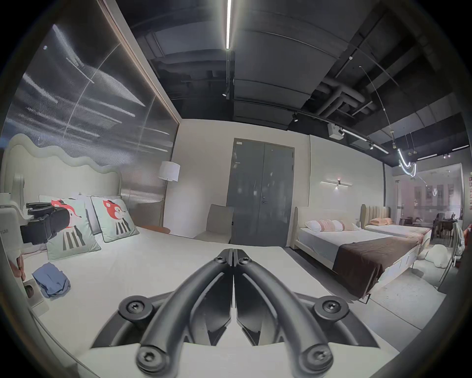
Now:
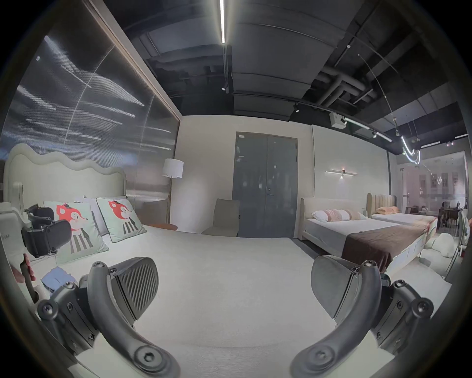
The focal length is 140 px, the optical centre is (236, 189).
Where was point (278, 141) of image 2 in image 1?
[275, 149]
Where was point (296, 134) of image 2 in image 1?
[294, 143]
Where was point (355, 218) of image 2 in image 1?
[348, 229]
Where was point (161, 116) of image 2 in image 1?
[160, 117]
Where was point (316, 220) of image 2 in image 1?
[309, 230]
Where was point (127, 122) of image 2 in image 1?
[127, 121]
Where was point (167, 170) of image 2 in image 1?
[163, 172]
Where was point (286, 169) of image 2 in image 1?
[281, 178]
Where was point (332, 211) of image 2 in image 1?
[325, 221]
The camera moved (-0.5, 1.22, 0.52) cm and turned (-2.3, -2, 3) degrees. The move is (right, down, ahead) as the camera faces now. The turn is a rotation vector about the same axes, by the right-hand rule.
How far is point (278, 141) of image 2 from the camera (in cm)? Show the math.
In image 1: (275, 149)
Lens distortion: small
Without the rotation = (275, 149) rotated by (2.3, 2, -3) degrees = (278, 140)
Parallax in y = 140 - 141 = -1 px, too small to triangulate
Depth ≈ 299.0 cm
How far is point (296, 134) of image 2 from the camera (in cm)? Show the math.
In image 1: (294, 143)
Lens distortion: too large to triangulate
Depth ≈ 300.0 cm
